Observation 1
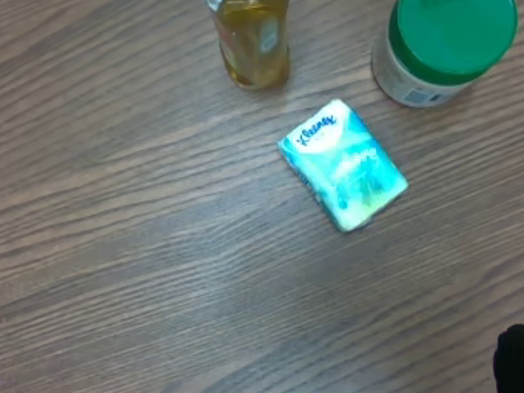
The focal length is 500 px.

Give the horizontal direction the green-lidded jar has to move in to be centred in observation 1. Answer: Left.
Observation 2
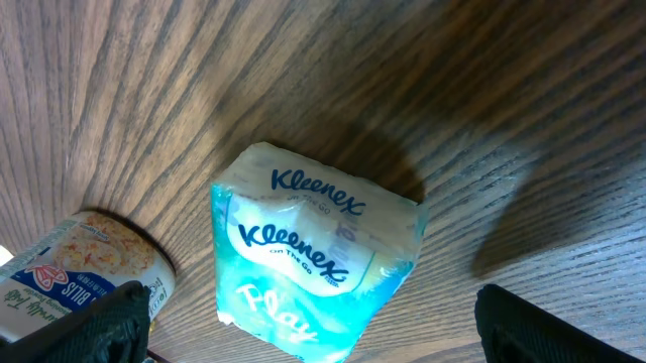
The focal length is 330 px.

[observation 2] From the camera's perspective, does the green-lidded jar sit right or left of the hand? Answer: Left.
